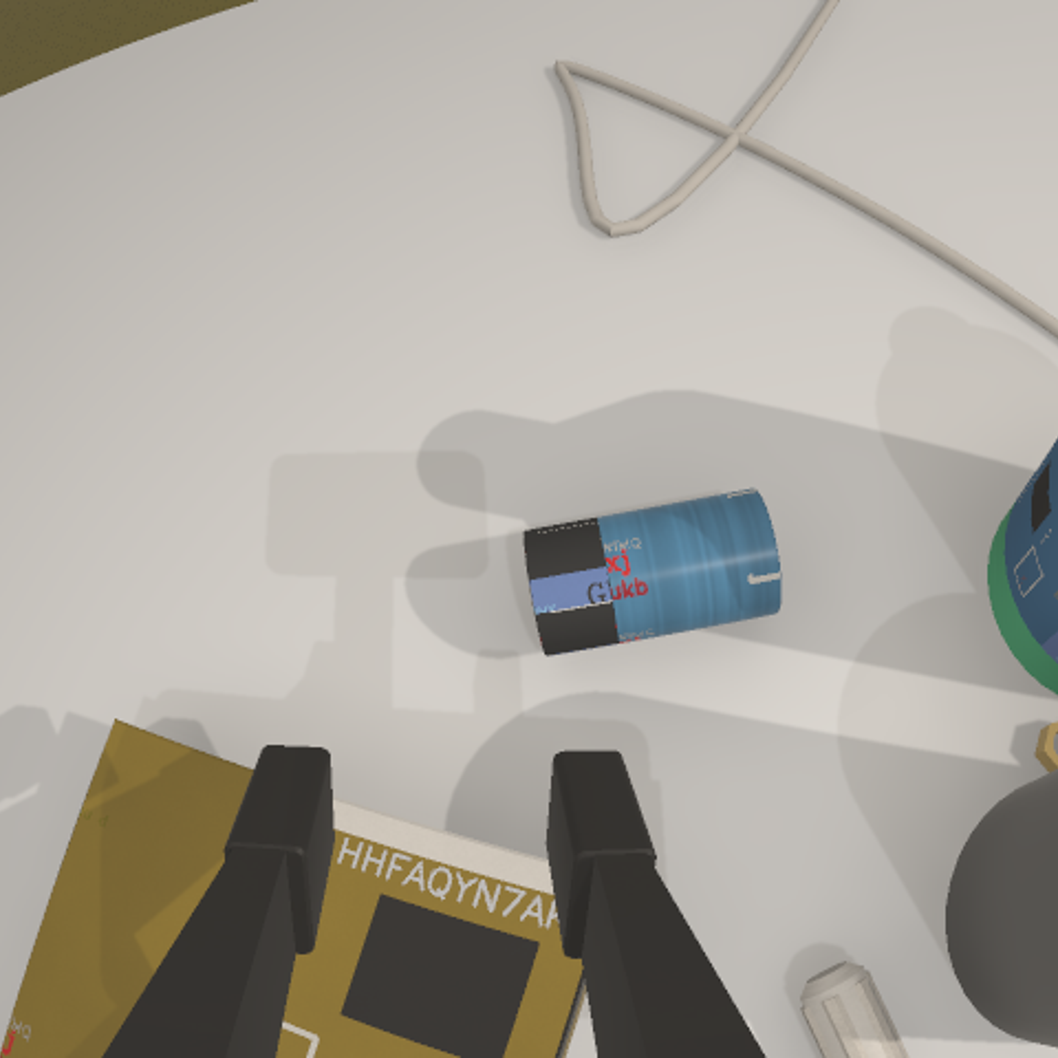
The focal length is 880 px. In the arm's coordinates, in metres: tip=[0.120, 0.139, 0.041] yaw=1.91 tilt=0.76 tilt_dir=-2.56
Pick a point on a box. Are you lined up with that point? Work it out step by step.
Box: pixel (386, 942)
Going straight down, the gripper lands at: (527, 857)
Gap right in the image: about -0.027 m
Gap up in the image: about -0.022 m
Image right, in the arm's axes = (cos(yaw), sin(yaw)) = (cos(1.91), sin(1.91)) = (-0.333, 0.943)
Image up, in the arm's axes = (-sin(yaw), cos(yaw)) = (-0.943, -0.333)
Move = gap right * image right + gap up * image up = -0.027 * (-0.333, 0.943) + (-0.022) * (-0.943, -0.333) = (0.030, -0.018) m
New position = tip + move = (0.120, 0.139) + (0.030, -0.018) = (0.150, 0.121) m
Length of the move = sqrt(0.030^2 + (-0.018)^2) = 0.035 m
Lined up (within 0.02 m)? 0.035 >= 0.02, so no
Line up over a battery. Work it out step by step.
Battery: pixel (653, 571)
Going straight down, the gripper lands at: (527, 857)
Gap right in the image: about 0.036 m
Gap up in the image: about 0.062 m
Image right, in the arm's axes = (cos(yaw), sin(yaw)) = (cos(1.91), sin(1.91)) = (-0.333, 0.943)
Image up, in the arm's axes = (-sin(yaw), cos(yaw)) = (-0.943, -0.333)
Move = gap right * image right + gap up * image up = 0.036 * (-0.333, 0.943) + 0.062 * (-0.943, -0.333) = (-0.070, 0.013) m
New position = tip + move = (0.120, 0.139) + (-0.070, 0.013) = (0.050, 0.152) m
Length of the move = sqrt((-0.070)^2 + 0.013^2) = 0.071 m
Lined up before the move (within 0.02 m)? 0.071 >= 0.02, so no
